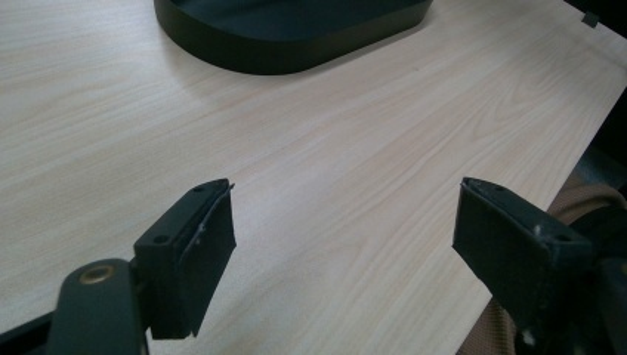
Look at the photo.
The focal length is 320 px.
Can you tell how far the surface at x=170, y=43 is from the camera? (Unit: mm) approx. 226 mm
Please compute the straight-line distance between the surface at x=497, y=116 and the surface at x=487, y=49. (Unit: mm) approx. 107 mm
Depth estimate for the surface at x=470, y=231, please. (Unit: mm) approx. 91 mm
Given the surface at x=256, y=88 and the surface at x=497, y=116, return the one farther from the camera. the surface at x=497, y=116
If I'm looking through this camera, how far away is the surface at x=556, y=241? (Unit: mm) approx. 65 mm
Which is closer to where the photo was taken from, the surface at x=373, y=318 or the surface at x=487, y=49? the surface at x=373, y=318
